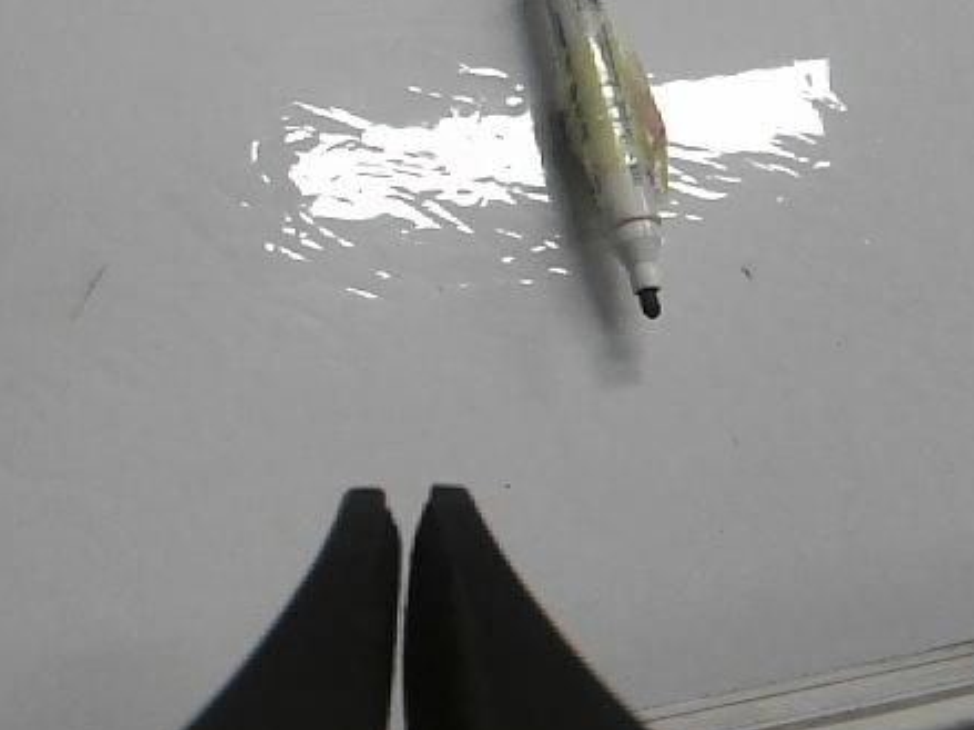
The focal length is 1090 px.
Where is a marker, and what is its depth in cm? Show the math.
Location: (609, 105)
Opposite edges: (565, 124), (651, 94)
Span in pixels = sqrt((651 - 565)^2 + (124 - 94)^2) = 91 px
Physical span: about 2.5 cm
Depth = focal length * physical span / span in pixels = 1090 * 2.5 / 91 = 29.9 cm
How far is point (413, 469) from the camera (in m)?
0.257
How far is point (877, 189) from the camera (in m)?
0.297
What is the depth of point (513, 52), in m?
0.308
